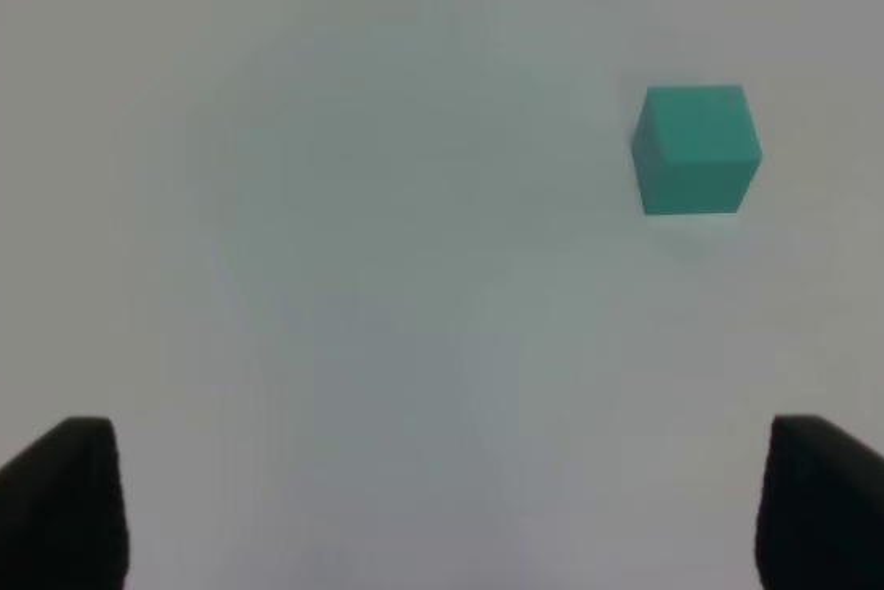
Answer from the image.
### I'd like to know the width of the loose teal block.
49 millimetres

### distance camera the loose teal block
349 millimetres

